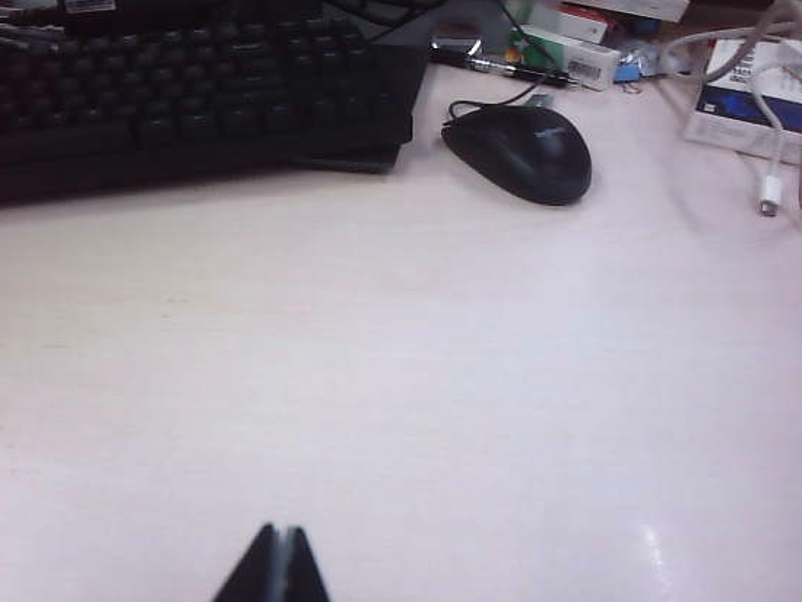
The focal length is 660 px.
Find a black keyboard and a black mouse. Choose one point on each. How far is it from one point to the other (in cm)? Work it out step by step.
Black keyboard: pixel (2, 122), depth ≈ 38.0 cm
Black mouse: pixel (528, 149), depth ≈ 38.7 cm
Gap in the image plane ≈ 30.2 cm
Depth gap = 38.7 - 38.0 = 0.7 cm
Total distance = √(gap in the image plane² + depth gap²) = √(30.2² + 0.7²) = 30.2 cm
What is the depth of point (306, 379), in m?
0.28
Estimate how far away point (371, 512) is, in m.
0.23
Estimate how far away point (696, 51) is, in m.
0.58
